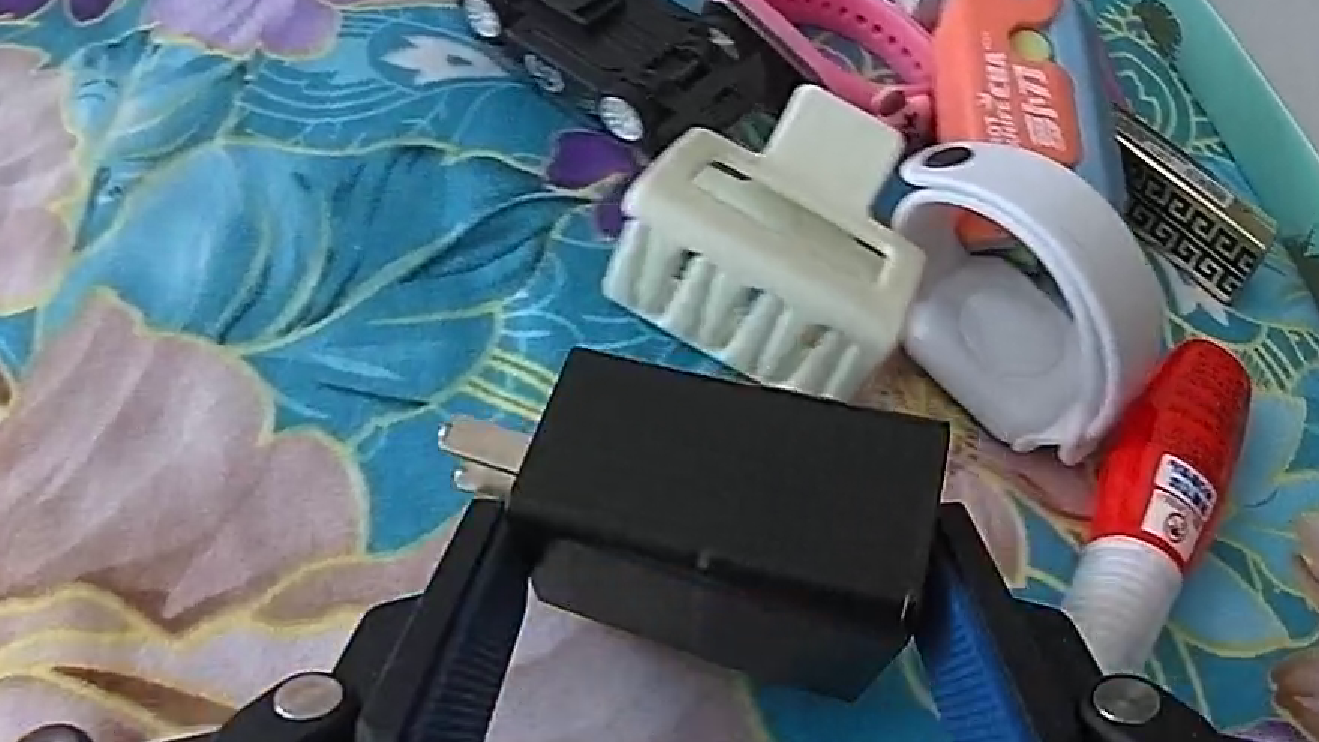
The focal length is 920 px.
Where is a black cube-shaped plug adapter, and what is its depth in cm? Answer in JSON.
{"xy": [735, 523], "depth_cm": 10.1}
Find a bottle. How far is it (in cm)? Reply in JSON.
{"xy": [1168, 463], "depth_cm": 15.3}
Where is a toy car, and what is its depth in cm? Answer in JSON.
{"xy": [594, 36], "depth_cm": 19.1}
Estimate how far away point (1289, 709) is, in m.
0.141
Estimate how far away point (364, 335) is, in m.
0.166
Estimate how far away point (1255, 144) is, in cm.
22.4
